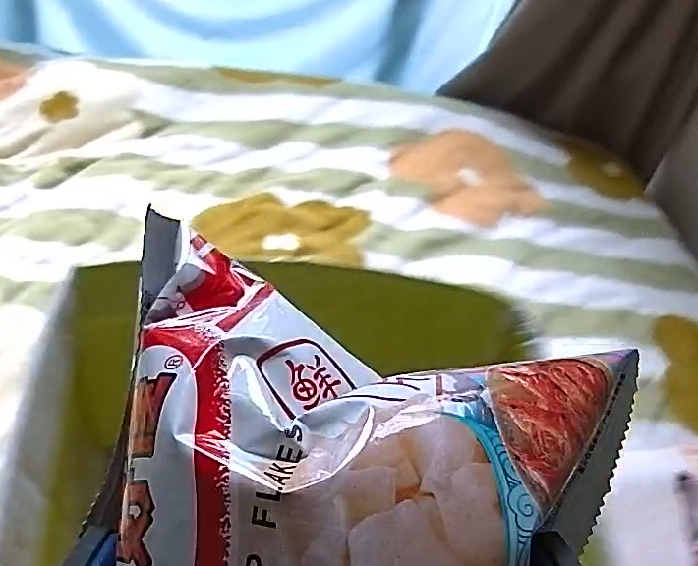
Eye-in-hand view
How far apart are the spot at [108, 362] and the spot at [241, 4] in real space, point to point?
~114.5 cm
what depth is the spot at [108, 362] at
~31.7 cm
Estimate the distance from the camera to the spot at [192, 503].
~9.0 cm
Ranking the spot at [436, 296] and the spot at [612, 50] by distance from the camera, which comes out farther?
the spot at [612, 50]
